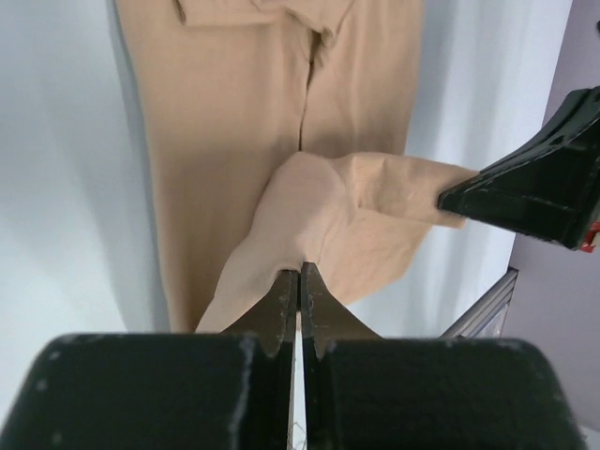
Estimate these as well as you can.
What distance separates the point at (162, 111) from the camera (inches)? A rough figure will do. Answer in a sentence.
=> The distance from the camera to the point at (162, 111) is 7 inches.
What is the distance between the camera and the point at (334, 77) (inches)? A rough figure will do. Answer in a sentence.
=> The camera is separated from the point at (334, 77) by 9 inches.
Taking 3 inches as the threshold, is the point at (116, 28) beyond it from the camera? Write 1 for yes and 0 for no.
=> 1
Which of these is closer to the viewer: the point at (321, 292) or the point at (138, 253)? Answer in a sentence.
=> Between the point at (321, 292) and the point at (138, 253), the one that comes first in depth is the point at (321, 292).
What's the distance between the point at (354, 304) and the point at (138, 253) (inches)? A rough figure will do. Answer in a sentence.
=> A string stretched from the point at (354, 304) to the point at (138, 253) would measure 9 inches.
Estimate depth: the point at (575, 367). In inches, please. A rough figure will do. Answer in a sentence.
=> The distance from the camera to the point at (575, 367) is 28 inches.
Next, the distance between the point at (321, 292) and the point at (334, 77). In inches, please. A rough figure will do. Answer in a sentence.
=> The Euclidean distance from the point at (321, 292) to the point at (334, 77) measures 7 inches.
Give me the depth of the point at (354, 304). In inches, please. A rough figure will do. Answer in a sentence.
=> The camera is separated from the point at (354, 304) by 14 inches.
